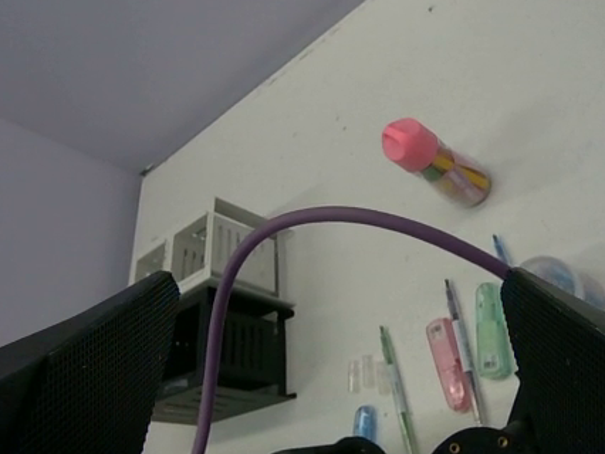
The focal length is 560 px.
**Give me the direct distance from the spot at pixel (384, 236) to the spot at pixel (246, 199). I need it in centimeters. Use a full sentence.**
distance from the spot at pixel (384, 236) to the spot at pixel (246, 199) is roughly 31 cm

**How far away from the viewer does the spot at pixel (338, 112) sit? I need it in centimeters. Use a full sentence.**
The estimated depth of the spot at pixel (338, 112) from the camera is 78 cm.

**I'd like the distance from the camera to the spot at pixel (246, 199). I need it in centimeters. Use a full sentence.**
Along the camera's viewing axis, the spot at pixel (246, 199) is 88 cm out.

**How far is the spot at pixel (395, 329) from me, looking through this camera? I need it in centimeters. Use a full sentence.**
As far as I can tell, the spot at pixel (395, 329) is 58 cm from the camera.

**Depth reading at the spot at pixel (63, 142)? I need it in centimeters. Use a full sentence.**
The spot at pixel (63, 142) lies at roughly 116 cm from the camera.

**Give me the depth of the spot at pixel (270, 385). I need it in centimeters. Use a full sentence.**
The camera is separated from the spot at pixel (270, 385) by 66 cm.

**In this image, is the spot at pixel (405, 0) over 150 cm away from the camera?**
Nope

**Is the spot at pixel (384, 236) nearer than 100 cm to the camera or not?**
Yep

